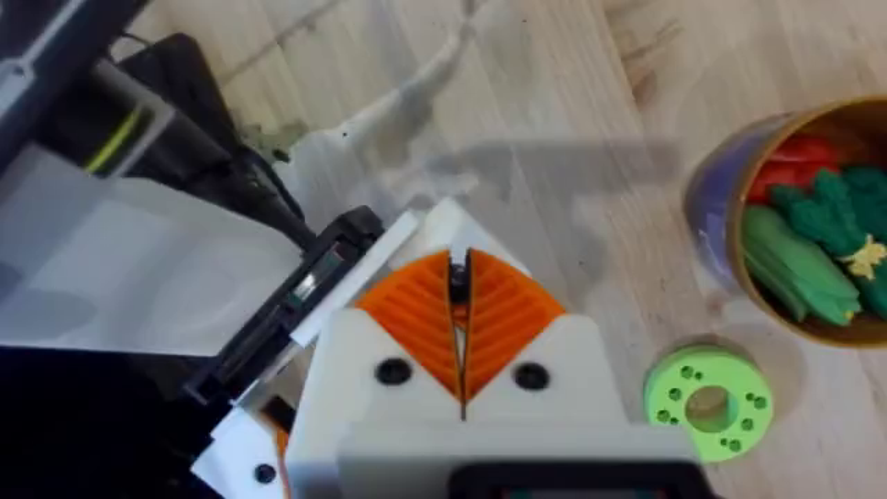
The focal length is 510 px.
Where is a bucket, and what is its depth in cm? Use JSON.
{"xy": [848, 122], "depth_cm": 30.9}
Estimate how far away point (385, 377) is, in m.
0.135
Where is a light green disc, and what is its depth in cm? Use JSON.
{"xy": [700, 369], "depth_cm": 37.1}
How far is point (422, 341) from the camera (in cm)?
15.1
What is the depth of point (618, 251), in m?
0.381
